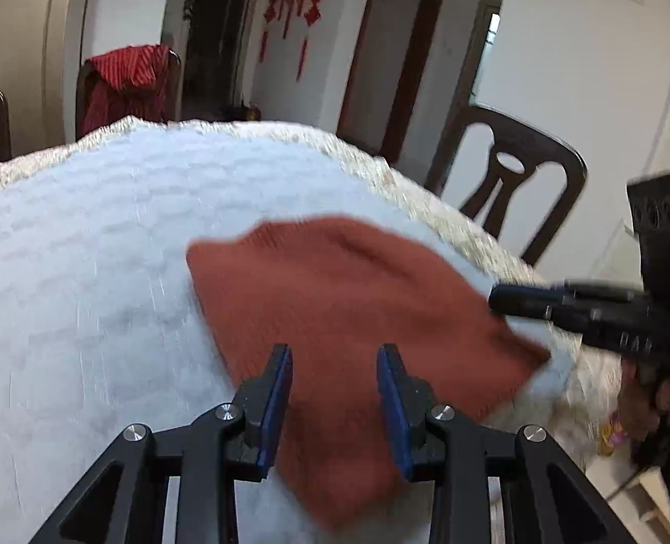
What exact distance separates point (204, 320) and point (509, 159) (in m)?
0.778

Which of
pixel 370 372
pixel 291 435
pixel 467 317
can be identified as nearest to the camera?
pixel 291 435

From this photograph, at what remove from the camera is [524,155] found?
24.24 inches

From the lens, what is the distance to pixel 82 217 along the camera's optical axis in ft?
0.820

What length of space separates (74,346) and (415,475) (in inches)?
8.19

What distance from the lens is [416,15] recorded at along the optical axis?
2.214m

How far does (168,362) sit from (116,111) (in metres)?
1.017

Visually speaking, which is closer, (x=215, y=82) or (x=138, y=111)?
(x=138, y=111)

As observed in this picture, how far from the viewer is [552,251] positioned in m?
1.242

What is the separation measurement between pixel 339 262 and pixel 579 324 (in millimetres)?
153

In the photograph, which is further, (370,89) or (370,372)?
(370,89)

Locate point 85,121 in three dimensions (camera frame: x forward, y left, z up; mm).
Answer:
(717, 832, 503)

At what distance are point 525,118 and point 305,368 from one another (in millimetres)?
1507

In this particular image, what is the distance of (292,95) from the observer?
2.439 metres

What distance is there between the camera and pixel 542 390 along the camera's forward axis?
0.672ft

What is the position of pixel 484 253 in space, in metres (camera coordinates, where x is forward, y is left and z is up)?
(0.358, -0.184, 0.022)

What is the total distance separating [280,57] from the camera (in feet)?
7.969

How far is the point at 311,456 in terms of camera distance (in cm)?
10.6

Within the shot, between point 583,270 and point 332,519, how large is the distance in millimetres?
1567

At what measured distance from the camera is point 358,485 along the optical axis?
0.319ft

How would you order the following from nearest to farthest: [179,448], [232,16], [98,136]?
[179,448] < [98,136] < [232,16]

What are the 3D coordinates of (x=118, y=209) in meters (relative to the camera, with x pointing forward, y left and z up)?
(0.274, 0.230, 0.066)

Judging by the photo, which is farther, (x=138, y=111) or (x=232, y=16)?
(x=232, y=16)
